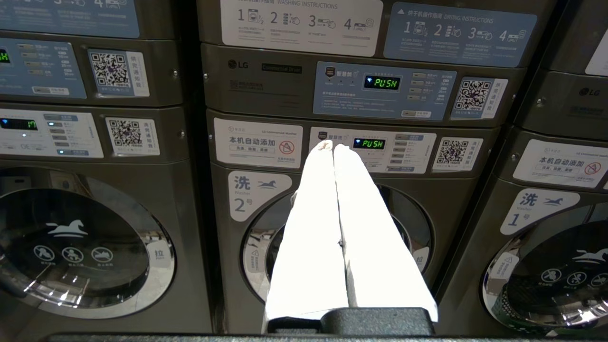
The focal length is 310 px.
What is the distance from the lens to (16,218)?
2.532ft

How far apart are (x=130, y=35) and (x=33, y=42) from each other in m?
0.164

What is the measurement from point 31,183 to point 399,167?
0.838m

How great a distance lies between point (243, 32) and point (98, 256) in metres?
0.715

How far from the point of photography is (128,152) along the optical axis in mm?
672

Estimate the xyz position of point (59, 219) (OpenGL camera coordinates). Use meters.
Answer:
(-0.610, -0.111, -0.776)

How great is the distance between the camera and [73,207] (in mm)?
755

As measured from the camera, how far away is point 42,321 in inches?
37.94

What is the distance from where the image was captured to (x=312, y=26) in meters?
0.542

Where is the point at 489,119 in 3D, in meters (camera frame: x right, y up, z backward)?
(0.400, 0.119, -0.660)

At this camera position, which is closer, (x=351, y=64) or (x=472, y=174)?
(x=351, y=64)

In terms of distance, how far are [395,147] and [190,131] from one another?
45.2cm

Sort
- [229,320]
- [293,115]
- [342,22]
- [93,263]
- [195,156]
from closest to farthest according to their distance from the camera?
[342,22] < [293,115] < [195,156] < [93,263] < [229,320]

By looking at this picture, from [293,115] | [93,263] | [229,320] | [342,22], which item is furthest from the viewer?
[229,320]

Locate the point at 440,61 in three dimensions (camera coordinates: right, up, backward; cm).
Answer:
(26.0, 21.4, -58.2)

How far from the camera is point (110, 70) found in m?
0.578

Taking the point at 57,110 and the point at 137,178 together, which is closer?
the point at 57,110

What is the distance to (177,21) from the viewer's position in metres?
0.570

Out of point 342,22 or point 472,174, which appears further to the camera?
point 472,174

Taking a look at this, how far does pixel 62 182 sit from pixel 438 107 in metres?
0.841

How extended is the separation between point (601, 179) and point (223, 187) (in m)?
0.869

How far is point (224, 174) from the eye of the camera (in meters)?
0.709

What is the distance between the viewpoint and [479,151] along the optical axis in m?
0.704
